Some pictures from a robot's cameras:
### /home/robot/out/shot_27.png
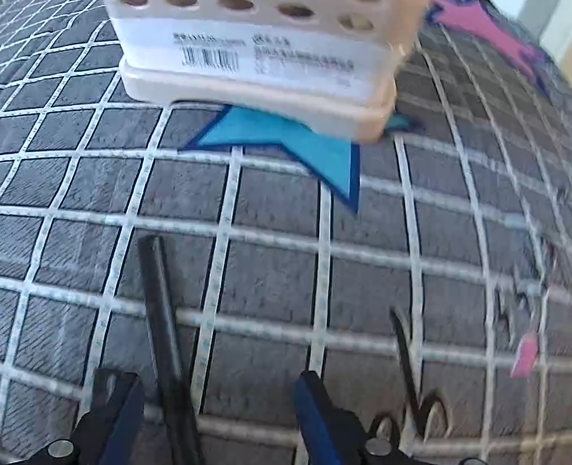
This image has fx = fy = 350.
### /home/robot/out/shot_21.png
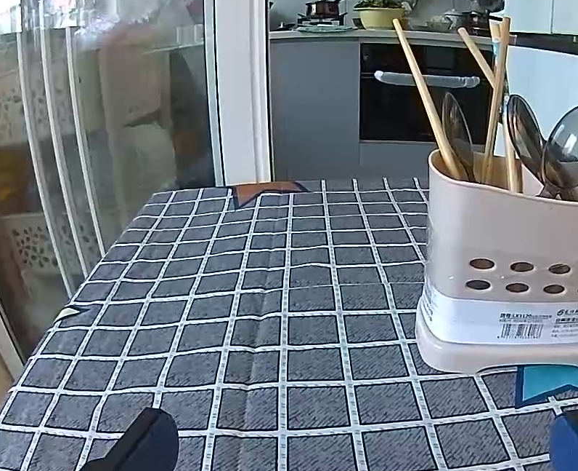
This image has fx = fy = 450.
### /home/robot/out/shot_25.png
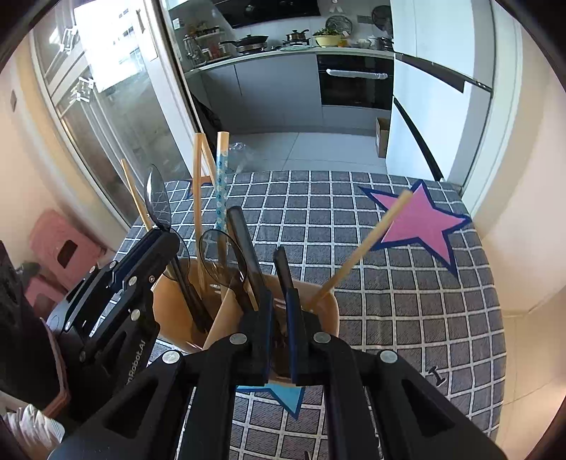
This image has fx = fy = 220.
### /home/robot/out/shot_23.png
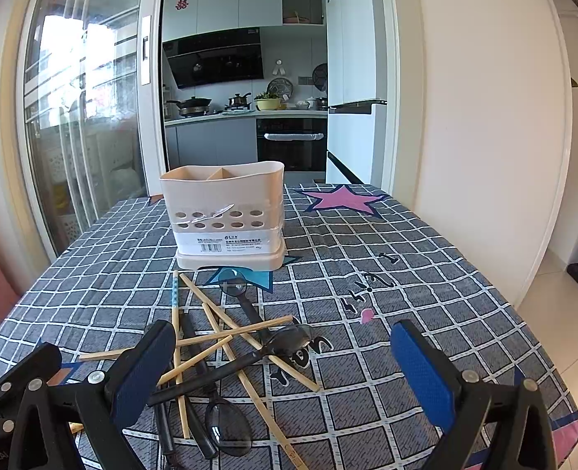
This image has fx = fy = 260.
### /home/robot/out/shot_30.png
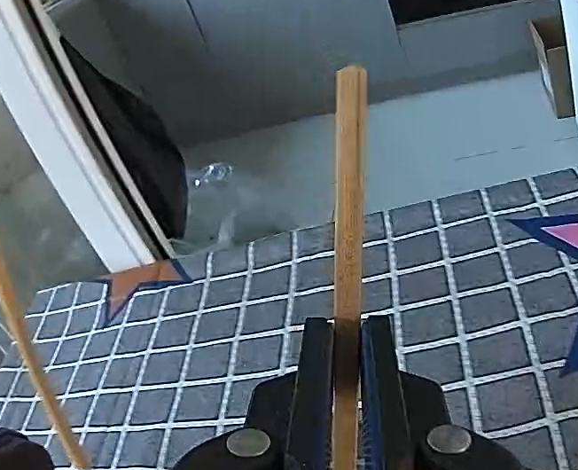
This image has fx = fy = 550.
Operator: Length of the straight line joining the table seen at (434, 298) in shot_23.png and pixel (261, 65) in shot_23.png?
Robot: About 248.8cm
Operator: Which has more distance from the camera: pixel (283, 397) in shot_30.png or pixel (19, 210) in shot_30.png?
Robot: Pixel (19, 210) in shot_30.png
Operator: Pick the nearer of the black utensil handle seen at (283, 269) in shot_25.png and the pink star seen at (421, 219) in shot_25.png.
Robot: The black utensil handle
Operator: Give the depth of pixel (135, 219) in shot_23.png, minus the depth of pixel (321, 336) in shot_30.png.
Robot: 40.7cm
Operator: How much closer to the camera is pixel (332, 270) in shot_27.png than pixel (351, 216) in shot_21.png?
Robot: 37.6cm
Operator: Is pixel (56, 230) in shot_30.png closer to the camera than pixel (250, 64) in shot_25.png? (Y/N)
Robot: Y
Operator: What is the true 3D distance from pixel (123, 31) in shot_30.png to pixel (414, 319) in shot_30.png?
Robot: About 190.2cm
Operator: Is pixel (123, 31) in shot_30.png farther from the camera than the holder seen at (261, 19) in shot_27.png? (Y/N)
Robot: Y
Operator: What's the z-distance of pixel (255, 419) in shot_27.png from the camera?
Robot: About 11.3cm
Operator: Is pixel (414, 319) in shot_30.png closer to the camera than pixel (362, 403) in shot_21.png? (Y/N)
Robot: N
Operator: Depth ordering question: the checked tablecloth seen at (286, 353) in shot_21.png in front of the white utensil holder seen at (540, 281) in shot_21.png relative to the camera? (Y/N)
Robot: N
